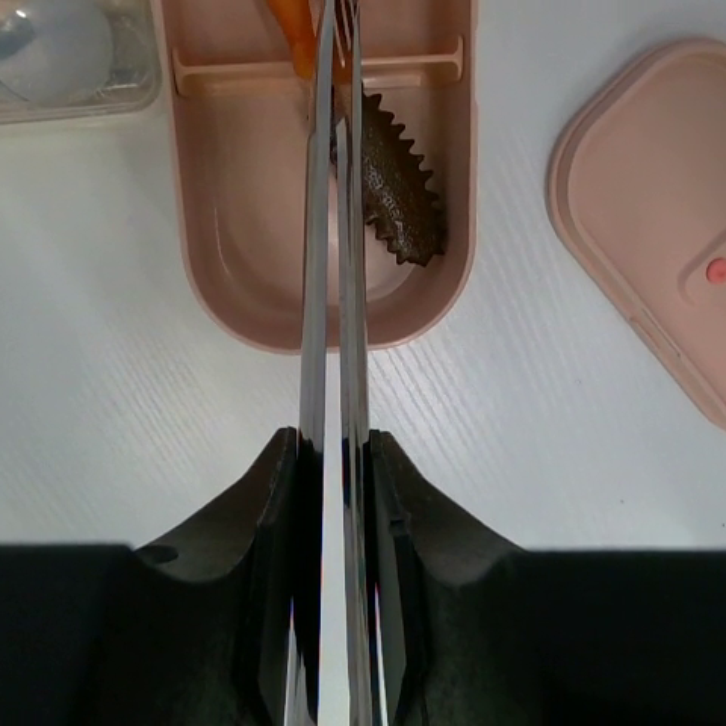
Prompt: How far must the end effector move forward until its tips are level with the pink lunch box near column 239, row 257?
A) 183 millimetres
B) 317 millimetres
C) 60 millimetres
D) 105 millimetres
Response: D

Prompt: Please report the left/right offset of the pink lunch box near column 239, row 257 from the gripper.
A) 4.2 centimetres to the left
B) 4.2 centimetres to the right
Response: A

